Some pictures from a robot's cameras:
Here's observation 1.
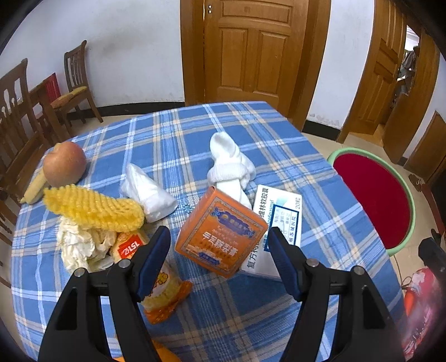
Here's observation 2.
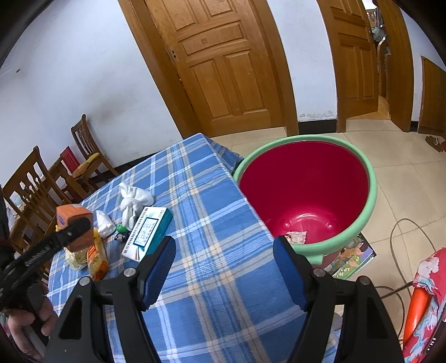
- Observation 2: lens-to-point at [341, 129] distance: 110.5 cm
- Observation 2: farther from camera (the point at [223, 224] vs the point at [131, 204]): the point at [131, 204]
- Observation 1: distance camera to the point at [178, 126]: 27.6 cm
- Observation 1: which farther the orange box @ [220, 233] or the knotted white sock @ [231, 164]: the knotted white sock
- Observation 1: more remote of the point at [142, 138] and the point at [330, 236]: the point at [142, 138]
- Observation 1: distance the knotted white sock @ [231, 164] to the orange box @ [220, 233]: 7.7 cm
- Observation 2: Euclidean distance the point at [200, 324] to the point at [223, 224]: 12.6 cm
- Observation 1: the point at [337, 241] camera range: 15.2 cm
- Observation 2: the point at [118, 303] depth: 5.1 cm
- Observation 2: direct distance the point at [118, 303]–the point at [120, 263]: 21.1 cm
